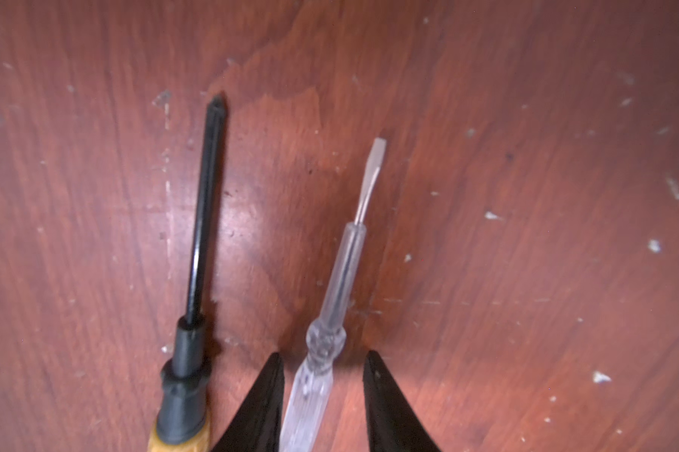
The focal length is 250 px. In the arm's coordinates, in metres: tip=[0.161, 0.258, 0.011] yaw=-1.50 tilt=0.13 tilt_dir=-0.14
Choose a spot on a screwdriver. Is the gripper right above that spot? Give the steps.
Screwdriver: at (312, 383)
Where the gripper would land: (330, 368)
Offset right in the picture ≈ -0.007 m
Offset up in the picture ≈ -0.005 m
Picture right, in the arm's axes = (cos(yaw), sin(yaw)) = (cos(-1.50), sin(-1.50)) = (0.071, -0.997)
Picture up, in the arm's axes = (-sin(yaw), cos(yaw)) = (0.997, 0.071)
Move = offset right * picture right + offset up * picture up = -0.007 * (0.071, -0.997) + (-0.005) * (0.997, 0.071) = (-0.005, 0.007) m
New position = tip + move = (0.161, 0.258) + (-0.005, 0.007) = (0.156, 0.265) m
Distance to move = sqrt((-0.005)^2 + 0.007^2) = 0.009 m
Lined up (within 0.02 m)? 0.009 < 0.02, so yes
